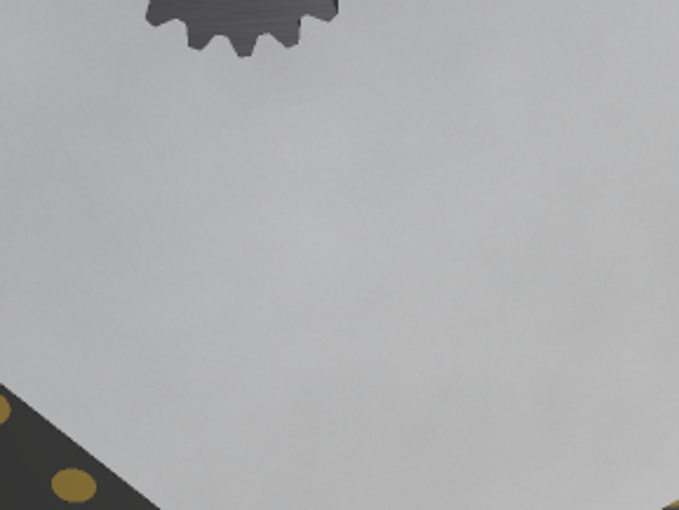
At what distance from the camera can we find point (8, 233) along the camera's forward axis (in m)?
0.205

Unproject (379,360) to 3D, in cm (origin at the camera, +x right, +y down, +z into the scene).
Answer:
(0.8, 2.1, 21.9)

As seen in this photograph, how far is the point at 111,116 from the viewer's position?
0.193 m

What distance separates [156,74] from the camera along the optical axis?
0.621ft

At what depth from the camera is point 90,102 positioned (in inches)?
7.55

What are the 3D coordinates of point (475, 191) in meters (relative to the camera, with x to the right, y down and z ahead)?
(0.025, -0.012, 0.200)

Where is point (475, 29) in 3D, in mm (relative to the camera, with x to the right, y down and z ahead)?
(23, -38, 185)

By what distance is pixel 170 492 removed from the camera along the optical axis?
0.776ft

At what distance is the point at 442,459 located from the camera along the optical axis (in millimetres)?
232

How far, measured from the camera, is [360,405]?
225mm

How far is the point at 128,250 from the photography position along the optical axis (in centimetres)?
20.7

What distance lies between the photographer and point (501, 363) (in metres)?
0.220
